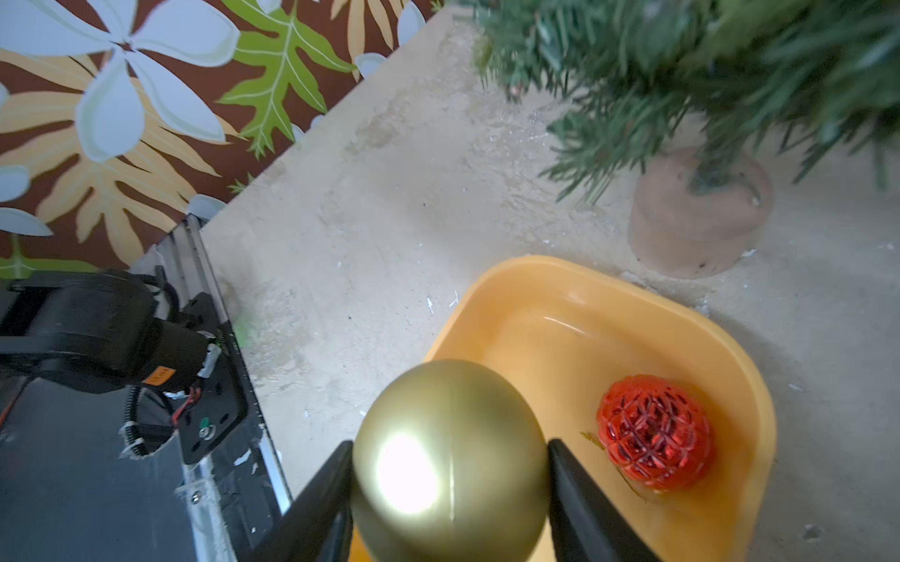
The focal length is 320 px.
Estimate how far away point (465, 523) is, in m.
0.068
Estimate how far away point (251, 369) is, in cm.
34.2
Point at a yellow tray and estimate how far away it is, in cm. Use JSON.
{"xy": [558, 324], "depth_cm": 24.6}
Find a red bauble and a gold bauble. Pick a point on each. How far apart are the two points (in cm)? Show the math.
Red bauble: pixel (654, 432), depth: about 16.0 cm
Gold bauble: pixel (451, 471), depth: about 7.1 cm
Offset in the image plane: about 10.9 cm
Depth offset = 16.0 - 7.1 = 8.9 cm
Distance = sqrt(offset in the image plane^2 + depth offset^2) = sqrt(10.9^2 + 8.9^2) = 14.1 cm
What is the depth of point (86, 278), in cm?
26.4
